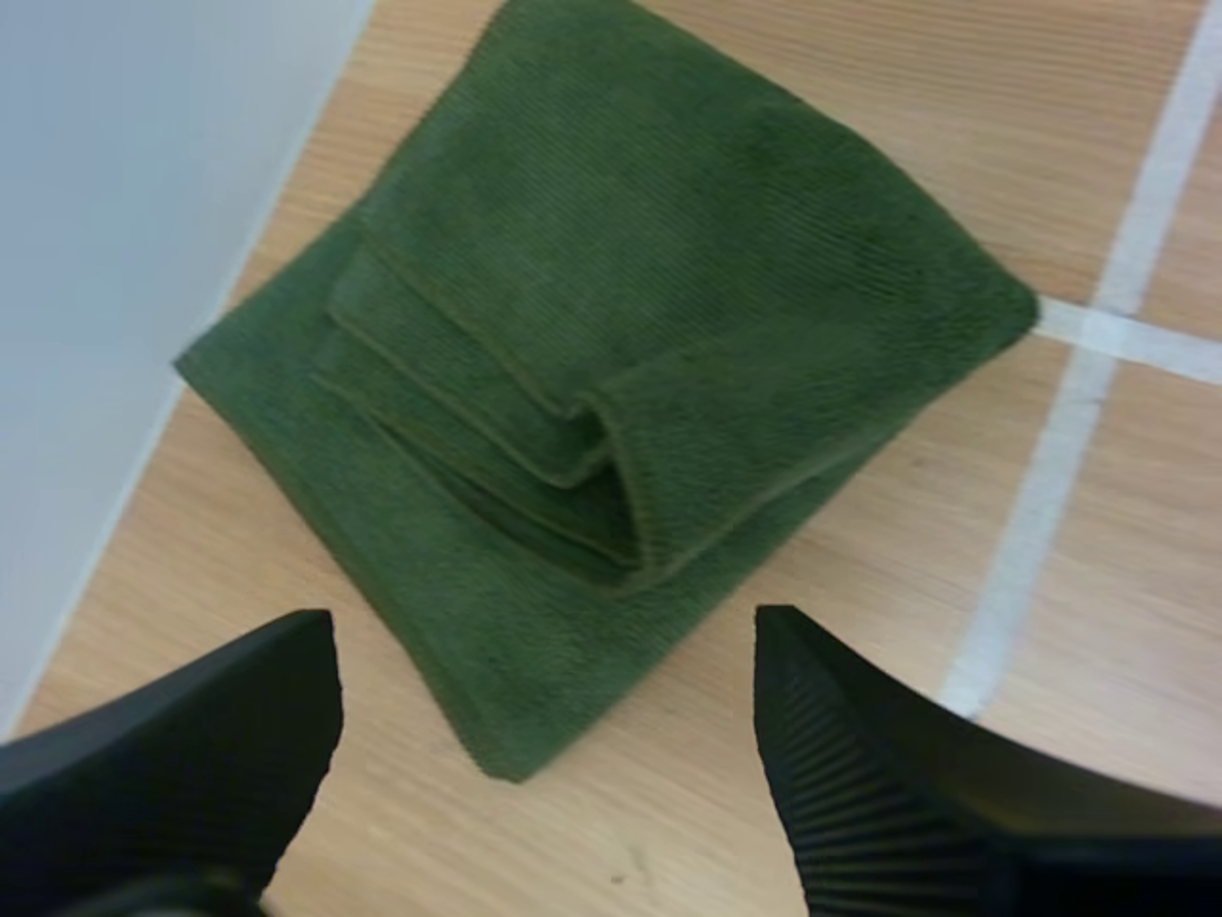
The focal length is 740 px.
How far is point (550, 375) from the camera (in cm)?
23.3
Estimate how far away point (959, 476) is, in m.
0.22
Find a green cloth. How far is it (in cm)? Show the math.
Position in the image: (634, 304)
Edge pixels: (337, 556), (823, 116)
Size in the image = sqrt((823 - 337)**2 + (556 - 116)**2) = 656 px
Actual size ~ 20.9 cm
Depth = focal length * actual size / size in the image = 740 * 20.9 / 656 = 23.6 cm
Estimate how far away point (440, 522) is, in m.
0.24
